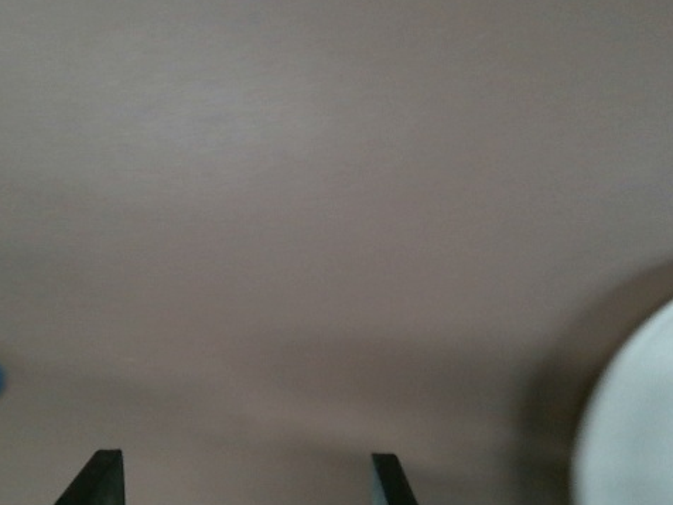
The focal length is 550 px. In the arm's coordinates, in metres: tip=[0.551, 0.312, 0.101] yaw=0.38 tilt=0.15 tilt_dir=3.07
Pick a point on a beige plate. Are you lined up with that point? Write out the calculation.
Beige plate: at (666, 459)
Spot straight below the gripper: (292, 386)
Offset right in the image ≈ 0.169 m
Offset up in the image ≈ -0.030 m
Image right, in the arm's axes = (cos(yaw), sin(yaw)) = (cos(0.38), sin(0.38)) = (0.929, 0.371)
Image up, in the arm's axes = (-sin(yaw), cos(yaw)) = (-0.371, 0.929)
Move = offset right * image right + offset up * image up = 0.169 * (0.929, 0.371) + (-0.030) * (-0.371, 0.929) = (0.168, 0.035) m
Goal = tip + move = (0.551, 0.312) + (0.168, 0.035) = (0.719, 0.347) m
Length of the move = sqrt(0.168^2 + 0.035^2) = 0.172 m
Lined up (within 0.02 m)? 0.172 >= 0.02, so no
